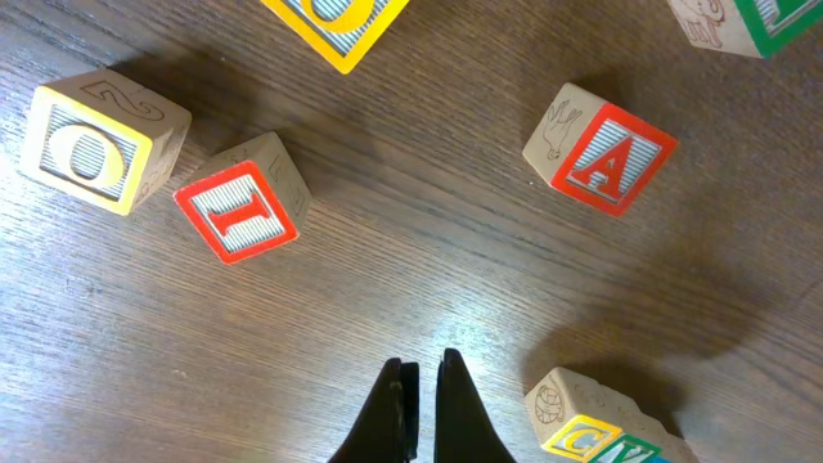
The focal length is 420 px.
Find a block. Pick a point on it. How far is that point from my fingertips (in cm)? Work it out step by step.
Where the fingertips would meet: pixel (408, 380), depth: about 9.5 cm
Block: pixel (107, 130), depth: about 11.7 cm
Forward = object depth - fingertip depth = 11.7 - 9.5 = 2.2 cm
Right of the fingertips: about -8.6 cm
Down from the fingertips: about -6.3 cm
Distance = sqrt(forward^2 + right^2 + down^2) = sqrt(2.2^2 + (-8.6)^2 + (-6.3)^2) = 10.9 cm
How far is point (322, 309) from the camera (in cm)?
19.2
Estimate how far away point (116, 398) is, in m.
0.21
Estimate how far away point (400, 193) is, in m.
0.17
